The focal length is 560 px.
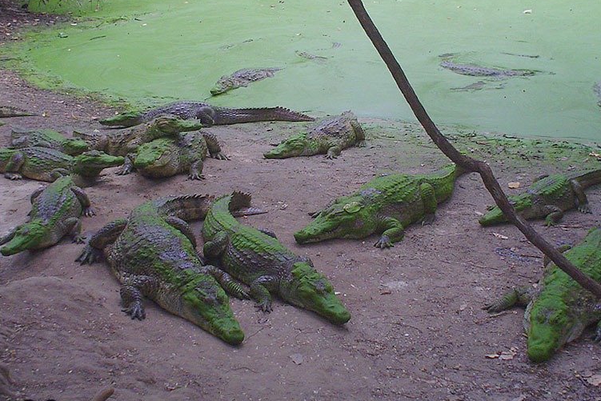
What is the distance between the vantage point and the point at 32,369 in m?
2.20

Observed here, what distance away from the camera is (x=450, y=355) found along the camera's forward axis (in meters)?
2.79

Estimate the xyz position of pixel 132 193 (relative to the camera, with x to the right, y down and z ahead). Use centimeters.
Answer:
(-143, -6, 478)

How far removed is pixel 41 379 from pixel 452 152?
1.75m

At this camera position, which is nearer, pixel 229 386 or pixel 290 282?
pixel 229 386

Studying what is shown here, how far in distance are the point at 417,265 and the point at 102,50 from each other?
24.4 ft

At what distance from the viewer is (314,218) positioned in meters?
4.28

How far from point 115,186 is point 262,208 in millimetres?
1391

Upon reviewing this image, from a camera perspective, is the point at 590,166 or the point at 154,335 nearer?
the point at 154,335

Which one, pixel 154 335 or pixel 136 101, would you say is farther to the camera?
pixel 136 101

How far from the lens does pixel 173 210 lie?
160 inches

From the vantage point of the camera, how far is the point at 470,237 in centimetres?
402

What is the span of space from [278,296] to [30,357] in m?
1.46

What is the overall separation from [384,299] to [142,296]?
1.39m

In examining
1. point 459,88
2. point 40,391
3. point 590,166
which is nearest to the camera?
point 40,391

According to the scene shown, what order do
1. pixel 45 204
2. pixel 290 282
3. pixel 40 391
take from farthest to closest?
pixel 45 204, pixel 290 282, pixel 40 391

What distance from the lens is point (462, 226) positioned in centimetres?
424

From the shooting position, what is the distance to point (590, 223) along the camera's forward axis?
415cm

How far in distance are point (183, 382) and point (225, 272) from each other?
1.20m

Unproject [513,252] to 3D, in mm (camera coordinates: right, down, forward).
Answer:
(1455, 356, 3783)

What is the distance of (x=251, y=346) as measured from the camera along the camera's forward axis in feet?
9.14

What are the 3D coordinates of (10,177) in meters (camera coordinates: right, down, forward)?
(-2.61, -0.21, 5.08)

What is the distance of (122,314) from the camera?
298 cm
